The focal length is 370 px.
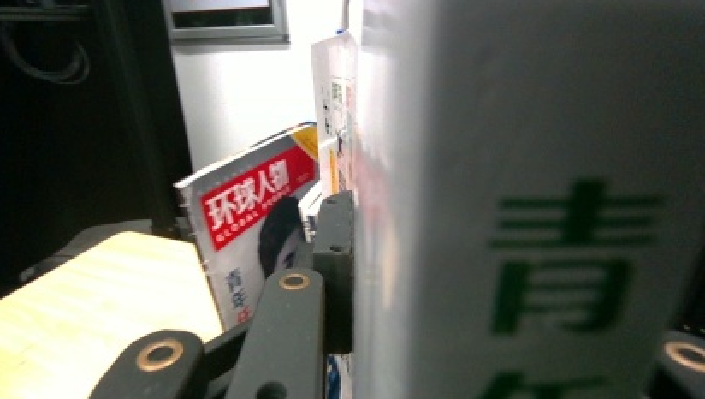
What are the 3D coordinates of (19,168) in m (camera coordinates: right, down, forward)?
(-1.243, -0.115, 1.380)

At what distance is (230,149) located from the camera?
1857 mm

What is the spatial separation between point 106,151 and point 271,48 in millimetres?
868

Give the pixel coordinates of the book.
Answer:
[539, 208]

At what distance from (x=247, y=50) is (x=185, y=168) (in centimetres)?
59.1

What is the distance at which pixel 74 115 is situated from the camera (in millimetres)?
1502

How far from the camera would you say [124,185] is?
1.736m

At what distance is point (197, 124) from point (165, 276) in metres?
1.396

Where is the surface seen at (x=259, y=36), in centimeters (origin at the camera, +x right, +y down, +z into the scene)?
(-39.0, -68.0, 154.9)

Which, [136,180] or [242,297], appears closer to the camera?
[242,297]

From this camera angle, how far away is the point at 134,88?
4.926ft

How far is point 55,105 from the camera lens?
1.432 metres

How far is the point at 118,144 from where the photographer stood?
168.8 centimetres

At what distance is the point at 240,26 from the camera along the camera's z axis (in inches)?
61.38

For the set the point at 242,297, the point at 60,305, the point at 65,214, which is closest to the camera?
the point at 242,297

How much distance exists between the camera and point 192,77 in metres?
1.740

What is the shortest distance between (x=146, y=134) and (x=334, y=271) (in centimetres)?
175.2

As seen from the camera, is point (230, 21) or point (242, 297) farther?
point (230, 21)
